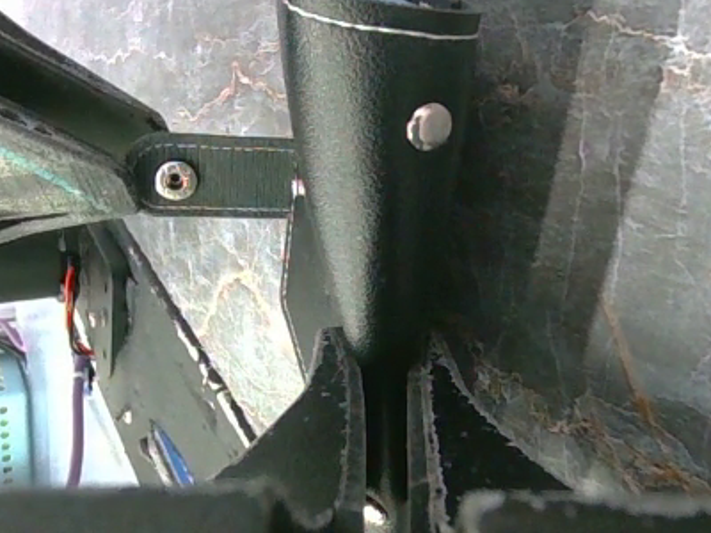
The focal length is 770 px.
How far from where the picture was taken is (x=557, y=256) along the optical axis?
0.129 meters

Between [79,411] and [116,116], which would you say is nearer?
[116,116]

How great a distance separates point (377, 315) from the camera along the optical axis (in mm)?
117

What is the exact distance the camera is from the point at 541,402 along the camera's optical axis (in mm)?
136

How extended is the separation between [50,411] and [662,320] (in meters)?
0.646

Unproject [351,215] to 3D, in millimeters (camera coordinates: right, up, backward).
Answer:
(0, 7, -111)

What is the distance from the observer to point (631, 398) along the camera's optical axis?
0.118 m

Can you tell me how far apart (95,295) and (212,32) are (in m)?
0.205

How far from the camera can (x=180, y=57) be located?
0.289 metres

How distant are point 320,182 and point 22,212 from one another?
10.4 cm

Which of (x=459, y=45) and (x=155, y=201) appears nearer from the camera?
(x=459, y=45)

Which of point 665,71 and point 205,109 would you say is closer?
point 665,71

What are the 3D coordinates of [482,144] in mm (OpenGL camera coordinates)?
(24, 23, -143)

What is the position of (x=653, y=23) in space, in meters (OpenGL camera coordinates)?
(0.043, 0.035, -0.107)

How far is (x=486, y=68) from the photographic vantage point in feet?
0.458

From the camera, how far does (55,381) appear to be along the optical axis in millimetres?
630

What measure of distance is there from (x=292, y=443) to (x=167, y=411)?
0.270 metres

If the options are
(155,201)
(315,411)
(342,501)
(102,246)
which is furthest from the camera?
(102,246)

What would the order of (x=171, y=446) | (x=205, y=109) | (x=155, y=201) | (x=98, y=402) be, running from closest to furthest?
1. (x=155, y=201)
2. (x=205, y=109)
3. (x=171, y=446)
4. (x=98, y=402)

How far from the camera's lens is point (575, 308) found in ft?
0.416

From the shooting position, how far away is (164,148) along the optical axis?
0.567 ft

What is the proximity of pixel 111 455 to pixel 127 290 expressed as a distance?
0.131 meters

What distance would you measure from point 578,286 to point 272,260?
0.126 metres
